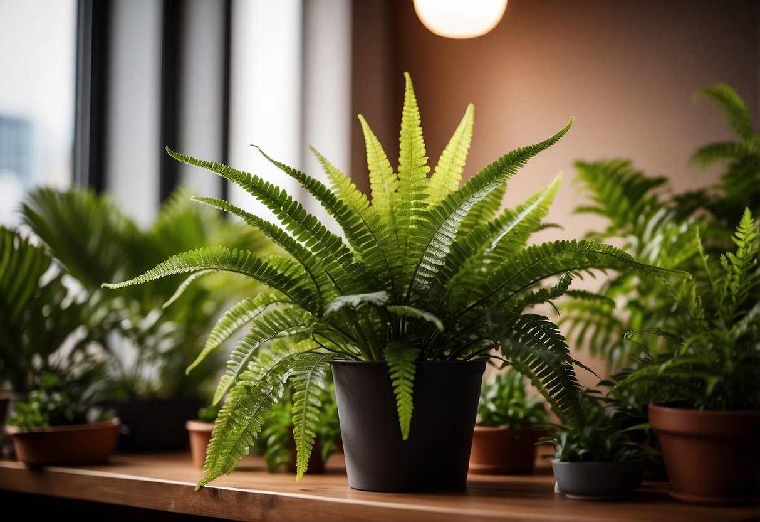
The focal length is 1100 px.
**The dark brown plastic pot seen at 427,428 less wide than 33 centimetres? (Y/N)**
Y

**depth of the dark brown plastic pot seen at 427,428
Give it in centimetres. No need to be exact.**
124 centimetres

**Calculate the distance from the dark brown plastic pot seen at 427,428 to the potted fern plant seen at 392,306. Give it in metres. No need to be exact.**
0.15 metres

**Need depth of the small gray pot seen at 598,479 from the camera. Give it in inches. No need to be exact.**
48 inches

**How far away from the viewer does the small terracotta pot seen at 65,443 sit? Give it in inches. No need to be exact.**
59 inches

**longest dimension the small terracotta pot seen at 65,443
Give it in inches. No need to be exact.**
5 inches

